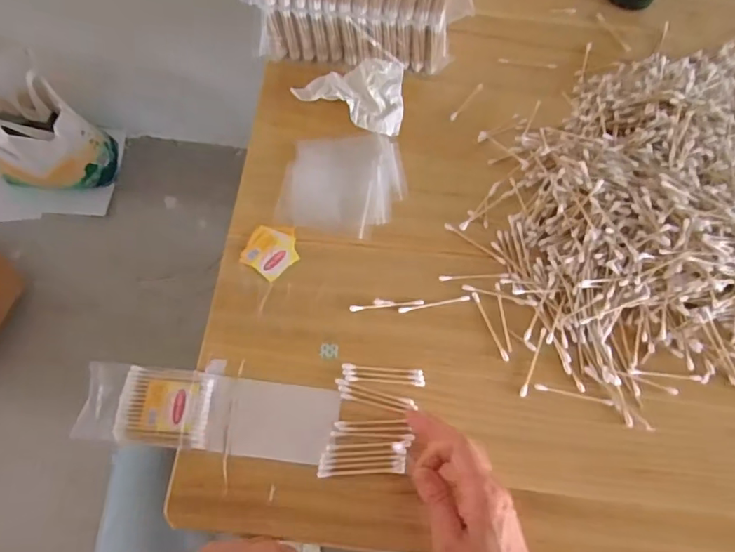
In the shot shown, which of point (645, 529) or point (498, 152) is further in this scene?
point (498, 152)

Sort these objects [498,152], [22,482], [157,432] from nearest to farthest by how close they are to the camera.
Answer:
[157,432] → [498,152] → [22,482]

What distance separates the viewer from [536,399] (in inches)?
20.49

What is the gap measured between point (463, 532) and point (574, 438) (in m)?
0.18

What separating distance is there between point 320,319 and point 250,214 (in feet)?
0.48

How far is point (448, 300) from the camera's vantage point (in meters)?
0.55

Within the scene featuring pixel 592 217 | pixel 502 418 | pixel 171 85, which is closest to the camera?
pixel 502 418

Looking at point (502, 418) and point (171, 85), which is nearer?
point (502, 418)

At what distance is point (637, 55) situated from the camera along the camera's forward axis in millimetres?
745

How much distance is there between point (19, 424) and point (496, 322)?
1.25m

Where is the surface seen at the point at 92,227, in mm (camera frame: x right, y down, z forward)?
(-718, -126, 1343)

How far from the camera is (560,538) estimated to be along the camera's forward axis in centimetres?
48.1

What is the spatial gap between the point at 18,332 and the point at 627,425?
129.0cm

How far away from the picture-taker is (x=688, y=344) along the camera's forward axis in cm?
56.2

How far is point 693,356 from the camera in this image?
555 mm

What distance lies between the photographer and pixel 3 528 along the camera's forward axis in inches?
48.37

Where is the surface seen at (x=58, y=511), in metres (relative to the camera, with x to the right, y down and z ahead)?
(-0.754, 0.573, 1.267)

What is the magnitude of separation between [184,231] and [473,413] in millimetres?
1000

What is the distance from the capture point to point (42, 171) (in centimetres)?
116.2

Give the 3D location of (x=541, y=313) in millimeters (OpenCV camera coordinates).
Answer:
(177, 38, 558)

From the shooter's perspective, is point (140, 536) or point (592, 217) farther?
point (592, 217)

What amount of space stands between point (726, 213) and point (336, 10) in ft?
1.59

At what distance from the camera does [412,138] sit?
64.5 cm
